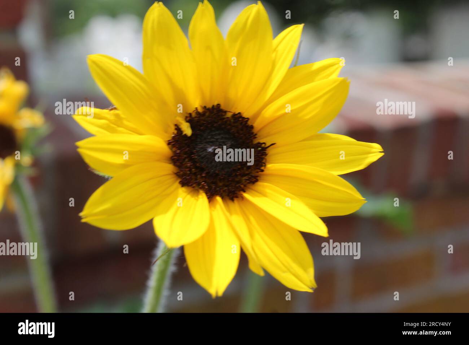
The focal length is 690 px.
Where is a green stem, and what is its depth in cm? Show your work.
Position in the image: (34, 237)
Opposite edges: (20, 176), (48, 312)
Size in the image = √((48 − 20)² + (312 − 176)²) = 139 px
Physical size ≈ 7.6 cm
Distance = focal length × physical size ÷ size in the image = 690 × 7.6 ÷ 139 = 37.7 cm
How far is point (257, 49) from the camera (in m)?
0.27
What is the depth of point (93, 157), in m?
0.25
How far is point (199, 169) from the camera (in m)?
0.29
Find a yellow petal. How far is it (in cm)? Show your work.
Position in the image: (327, 153)
Opposite edges: (269, 153), (384, 154)
Size in the image = √((384 − 269)² + (154 − 153)²) = 115 px
Physical size ≈ 4.5 cm
Distance = focal length × physical size ÷ size in the image = 690 × 4.5 ÷ 115 = 27.0 cm
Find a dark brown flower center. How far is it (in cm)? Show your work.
Position in the image: (217, 153)
Opposite edges: (175, 129), (258, 174)
Size in the image = √((258 − 175)² + (174 − 129)²) = 94 px
Physical size ≈ 4.0 cm
Distance = focal length × physical size ÷ size in the image = 690 × 4.0 ÷ 94 = 29.4 cm
